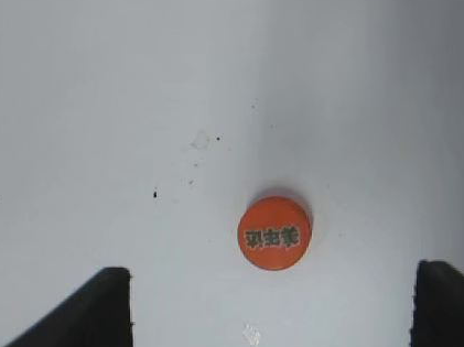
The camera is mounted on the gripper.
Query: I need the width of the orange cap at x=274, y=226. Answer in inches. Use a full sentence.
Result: The width of the orange cap at x=274, y=226 is 1.2 in.
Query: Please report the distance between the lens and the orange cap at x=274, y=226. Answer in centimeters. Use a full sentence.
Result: The orange cap at x=274, y=226 appears at a camera distance of 21.2 cm.
